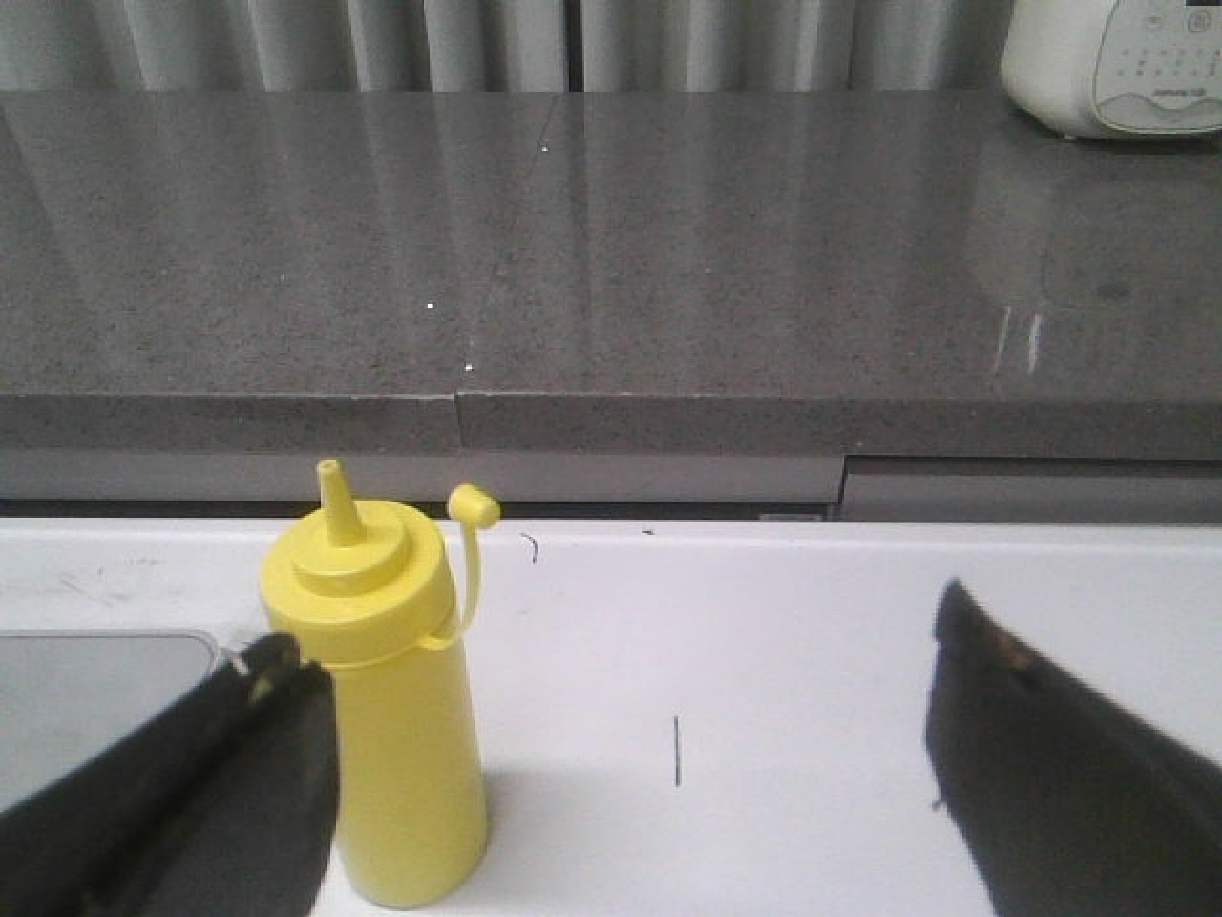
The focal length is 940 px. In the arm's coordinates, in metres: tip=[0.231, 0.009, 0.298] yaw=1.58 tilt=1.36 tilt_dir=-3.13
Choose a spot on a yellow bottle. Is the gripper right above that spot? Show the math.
Yellow bottle: pixel (358, 583)
Going straight down, the gripper lands: below the image
Error right in the image ~ -0.086 m
Error up in the image ~ 0.143 m
Image right, in the arm's axes = (cos(yaw), sin(yaw)) = (cos(1.58), sin(1.58)) = (-0.009, 1.000)
Image up, in the arm's axes = (-sin(yaw), cos(yaw)) = (-1.000, -0.009)
Move = error right * image right + error up * image up = -0.086 * (-0.009, 1.000) + 0.143 * (-1.000, -0.009) = (-0.142, -0.087) m
Goal = tip + move = (0.231, 0.009) + (-0.142, -0.087) = (0.089, -0.078) m
Distance to move = sqrt((-0.142)**2 + (-0.087)**2) = 0.167 m
Lined up (within 0.02 m)? 0.167 >= 0.02, so no
